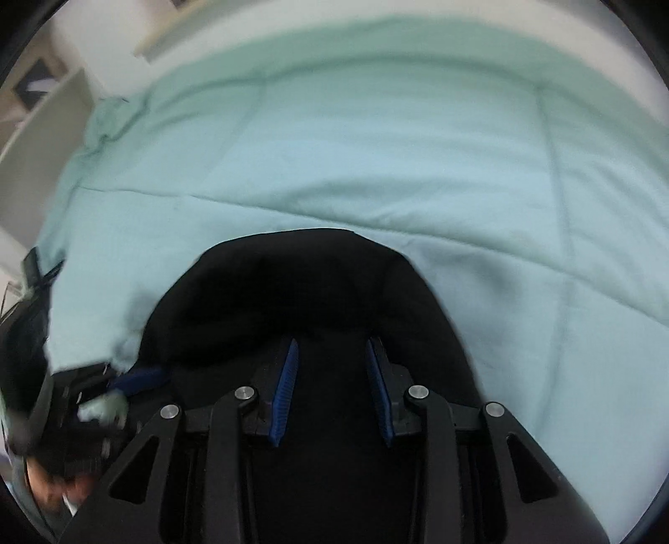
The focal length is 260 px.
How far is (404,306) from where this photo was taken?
0.139 m

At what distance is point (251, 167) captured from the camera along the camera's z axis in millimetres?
247

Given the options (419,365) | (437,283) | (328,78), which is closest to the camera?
(419,365)

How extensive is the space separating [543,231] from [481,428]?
6.88 inches

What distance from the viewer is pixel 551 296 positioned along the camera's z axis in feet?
0.459

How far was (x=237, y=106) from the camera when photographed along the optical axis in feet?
0.996

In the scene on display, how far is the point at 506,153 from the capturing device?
180 mm

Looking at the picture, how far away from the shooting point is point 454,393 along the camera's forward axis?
109 mm

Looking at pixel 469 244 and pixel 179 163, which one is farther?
pixel 179 163

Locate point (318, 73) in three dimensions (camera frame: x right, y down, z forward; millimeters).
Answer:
(-20, -292, 277)

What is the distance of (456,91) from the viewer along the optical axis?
21.3 cm

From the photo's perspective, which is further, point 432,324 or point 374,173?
point 374,173

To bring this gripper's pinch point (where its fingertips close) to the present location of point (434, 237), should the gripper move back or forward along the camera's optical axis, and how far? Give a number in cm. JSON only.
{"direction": "forward", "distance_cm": 5.1}

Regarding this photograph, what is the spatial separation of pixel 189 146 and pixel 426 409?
1.394 feet

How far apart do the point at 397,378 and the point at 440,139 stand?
0.216 meters

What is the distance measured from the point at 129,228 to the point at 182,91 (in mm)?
344

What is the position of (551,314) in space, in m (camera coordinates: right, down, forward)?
(0.159, 0.024, 0.136)

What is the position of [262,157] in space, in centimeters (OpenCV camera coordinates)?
(-7.5, -13.3, 24.8)

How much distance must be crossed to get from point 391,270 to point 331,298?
0.039 m

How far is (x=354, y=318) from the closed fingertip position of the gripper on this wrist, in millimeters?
28

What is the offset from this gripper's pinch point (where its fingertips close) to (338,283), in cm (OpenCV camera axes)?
(0.3, -3.6, 1.8)

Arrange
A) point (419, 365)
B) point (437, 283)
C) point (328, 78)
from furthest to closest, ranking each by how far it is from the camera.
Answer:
point (328, 78), point (437, 283), point (419, 365)

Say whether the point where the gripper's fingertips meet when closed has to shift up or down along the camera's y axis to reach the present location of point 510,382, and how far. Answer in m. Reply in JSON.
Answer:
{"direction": "down", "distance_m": 0.031}

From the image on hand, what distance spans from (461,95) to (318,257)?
0.851ft

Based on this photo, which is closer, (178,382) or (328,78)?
(178,382)

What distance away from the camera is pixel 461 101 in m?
0.208

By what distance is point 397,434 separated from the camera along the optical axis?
0.219ft
